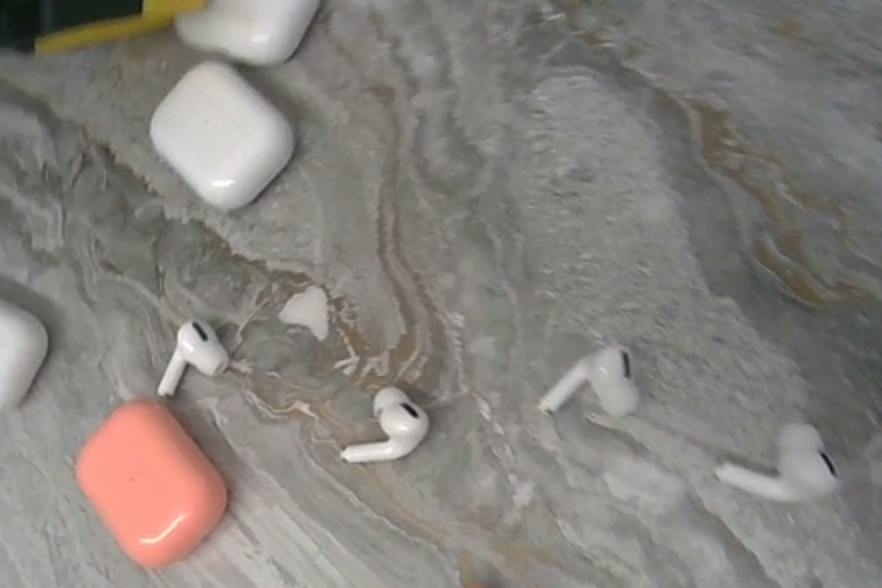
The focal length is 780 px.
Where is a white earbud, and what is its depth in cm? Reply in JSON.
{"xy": [405, 421], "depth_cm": 26.1}
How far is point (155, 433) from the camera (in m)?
0.284
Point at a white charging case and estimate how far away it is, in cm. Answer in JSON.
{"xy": [219, 131], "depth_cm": 30.1}
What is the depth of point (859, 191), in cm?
24.3
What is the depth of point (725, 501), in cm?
23.7
